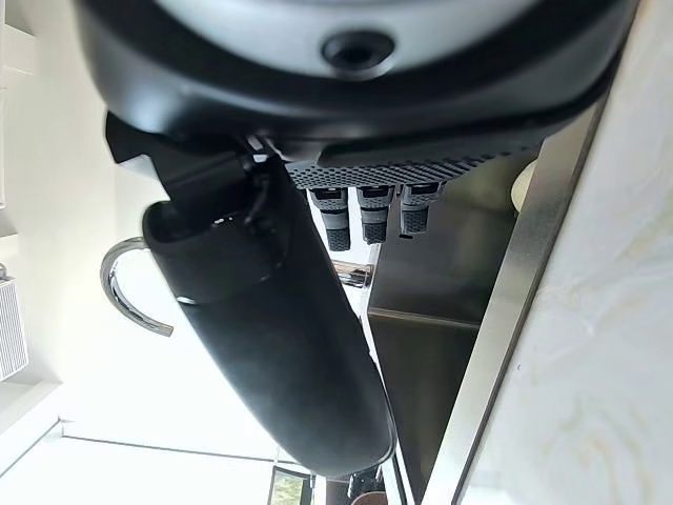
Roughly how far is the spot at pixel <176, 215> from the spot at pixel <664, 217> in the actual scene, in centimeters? 11.3 cm.
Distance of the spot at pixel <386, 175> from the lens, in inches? 3.4 in.
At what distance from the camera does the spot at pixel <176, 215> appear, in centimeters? 6.3 cm.
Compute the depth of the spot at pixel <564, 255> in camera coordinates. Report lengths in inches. 4.1 in.
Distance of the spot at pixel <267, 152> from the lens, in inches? 2.4 in.
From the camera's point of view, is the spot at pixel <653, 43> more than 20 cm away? No.
